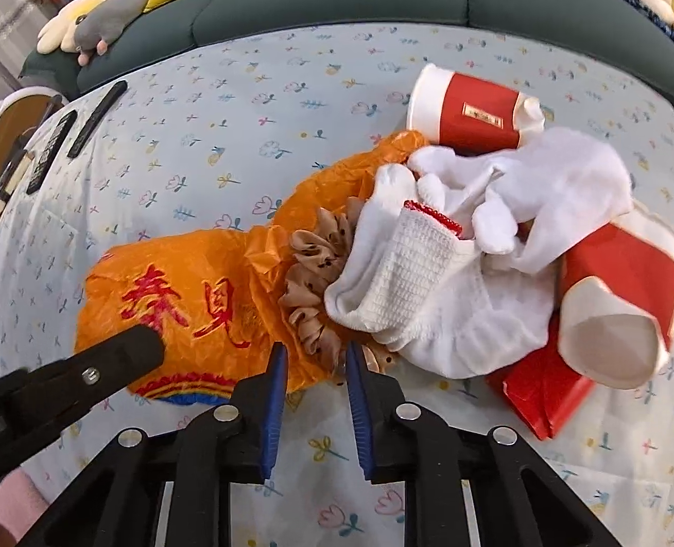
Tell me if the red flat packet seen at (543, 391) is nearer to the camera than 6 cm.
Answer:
no
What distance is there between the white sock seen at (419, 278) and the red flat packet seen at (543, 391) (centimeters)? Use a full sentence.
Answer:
The estimated distance from the red flat packet seen at (543, 391) to the white sock seen at (419, 278) is 8.4 cm.
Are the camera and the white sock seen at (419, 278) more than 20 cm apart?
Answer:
no
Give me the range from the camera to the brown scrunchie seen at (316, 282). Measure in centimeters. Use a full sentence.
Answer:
The picture puts the brown scrunchie seen at (316, 282) at a depth of 12.2 cm.
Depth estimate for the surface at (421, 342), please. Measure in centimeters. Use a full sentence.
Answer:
The surface at (421, 342) lies at roughly 11.8 cm from the camera.
